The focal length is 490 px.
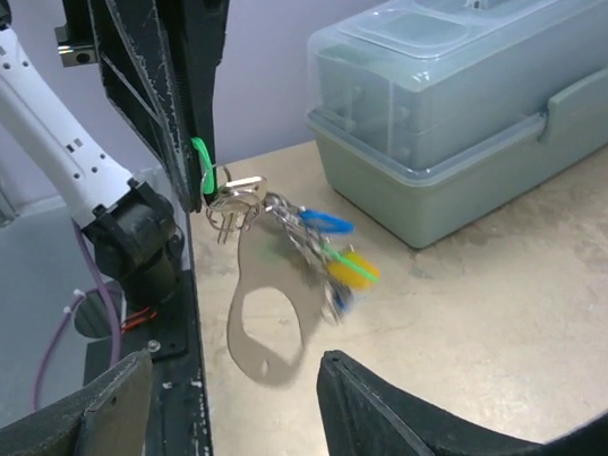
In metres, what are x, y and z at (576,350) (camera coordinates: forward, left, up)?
(0.468, -0.243, -0.111)

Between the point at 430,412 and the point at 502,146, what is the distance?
0.485 metres

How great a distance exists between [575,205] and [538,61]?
185 mm

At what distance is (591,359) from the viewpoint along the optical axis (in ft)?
1.503

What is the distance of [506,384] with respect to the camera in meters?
0.449

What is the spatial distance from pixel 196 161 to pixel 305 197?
50.1cm

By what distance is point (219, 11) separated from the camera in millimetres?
187

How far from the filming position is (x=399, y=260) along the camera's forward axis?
1.901 feet

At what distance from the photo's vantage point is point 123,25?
173mm

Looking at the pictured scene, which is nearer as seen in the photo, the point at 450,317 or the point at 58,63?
the point at 450,317

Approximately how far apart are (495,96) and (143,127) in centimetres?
39.9

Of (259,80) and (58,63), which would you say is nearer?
(58,63)

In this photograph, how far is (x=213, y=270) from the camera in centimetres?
61.0

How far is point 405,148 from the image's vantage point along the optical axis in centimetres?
50.6

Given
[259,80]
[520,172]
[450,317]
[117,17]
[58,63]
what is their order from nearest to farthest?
[117,17], [450,317], [520,172], [58,63], [259,80]

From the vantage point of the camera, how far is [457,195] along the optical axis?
54.6 centimetres

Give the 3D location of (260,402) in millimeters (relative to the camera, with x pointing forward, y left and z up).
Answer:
(464, 42, -167)
